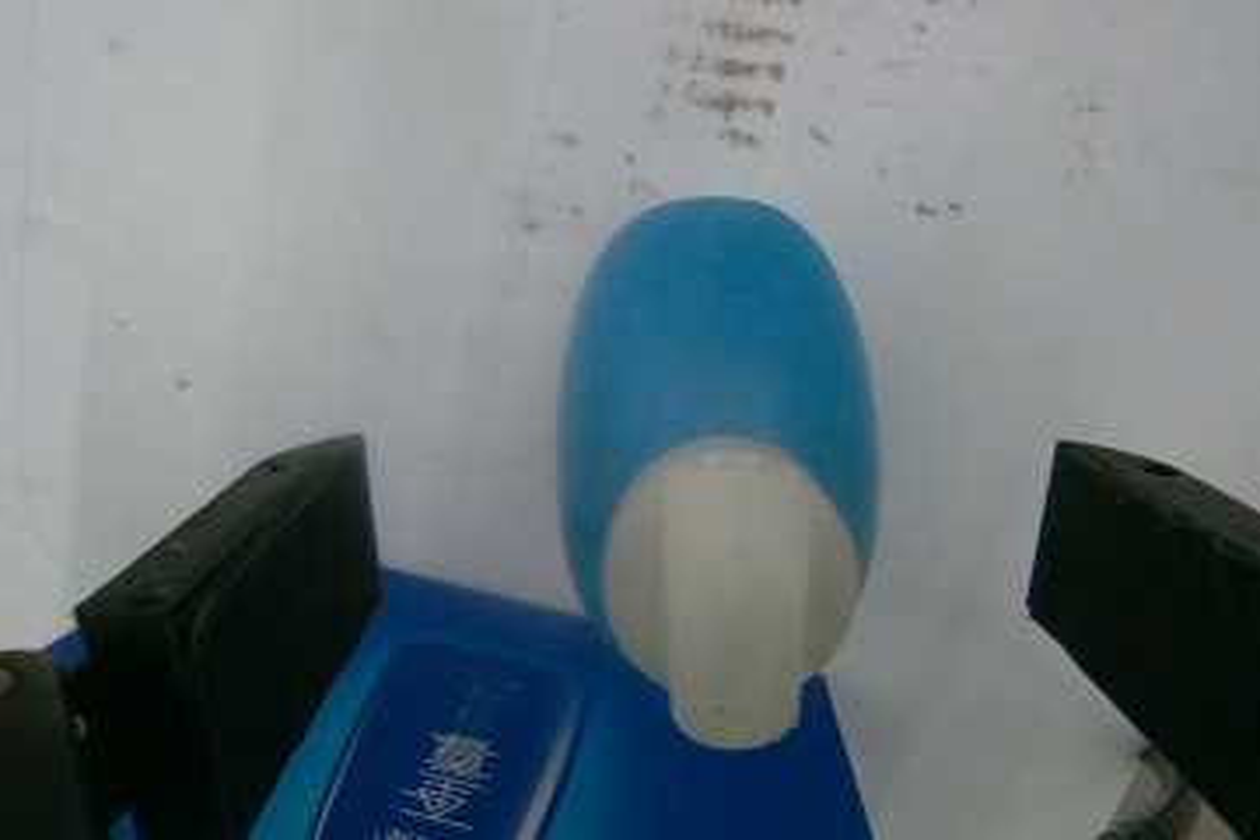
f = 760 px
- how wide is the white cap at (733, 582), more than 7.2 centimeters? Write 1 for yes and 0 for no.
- 0
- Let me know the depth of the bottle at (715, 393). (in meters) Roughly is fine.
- 0.11 meters.
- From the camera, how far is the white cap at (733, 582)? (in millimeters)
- 90 millimeters.
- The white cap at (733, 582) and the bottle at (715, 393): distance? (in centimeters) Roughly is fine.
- 3 centimeters.
